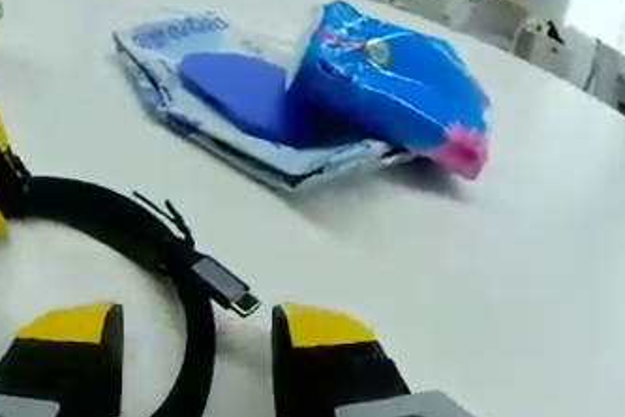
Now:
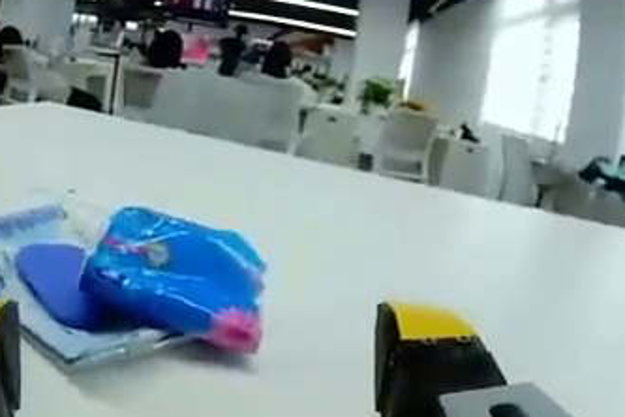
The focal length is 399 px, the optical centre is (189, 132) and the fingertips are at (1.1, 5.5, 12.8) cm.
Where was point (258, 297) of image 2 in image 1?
[485, 113]
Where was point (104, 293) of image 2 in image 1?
[325, 94]
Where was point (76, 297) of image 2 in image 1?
[274, 107]
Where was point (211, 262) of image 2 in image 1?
[434, 68]
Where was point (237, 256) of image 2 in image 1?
[458, 65]
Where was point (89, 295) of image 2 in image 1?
[296, 102]
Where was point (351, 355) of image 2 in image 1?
[563, 202]
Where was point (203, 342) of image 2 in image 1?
[425, 163]
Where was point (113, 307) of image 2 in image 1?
[333, 113]
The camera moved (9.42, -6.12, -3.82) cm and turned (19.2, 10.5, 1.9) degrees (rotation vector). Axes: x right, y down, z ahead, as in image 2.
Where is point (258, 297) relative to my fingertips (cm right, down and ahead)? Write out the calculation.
Match in image 1: (485, 113)
Lens distortion: too large to triangulate
Depth by eye ≈ 25.8 cm
Right of the camera ≈ 4.8 cm
Down from the camera ≈ 11.5 cm
Offset = (right, down, depth) − fingertips = (4.8, 11.5, 25.8) − (1.1, 5.5, 12.8) = (3.7, 6.0, 13.0) cm
Would the fingertips close on that exact spot? no
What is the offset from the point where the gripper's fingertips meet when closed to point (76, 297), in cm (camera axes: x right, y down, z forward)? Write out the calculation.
Match in image 1: (274, 107)
Lens distortion: too large to triangulate
Depth by eye ≈ 28.2 cm
Right of the camera ≈ -8.9 cm
Down from the camera ≈ 12.8 cm
Offset = (right, down, depth) − fingertips = (-8.9, 12.8, 28.2) − (1.1, 5.5, 12.8) = (-10.0, 7.3, 15.4) cm
Would the fingertips close on that exact spot? no
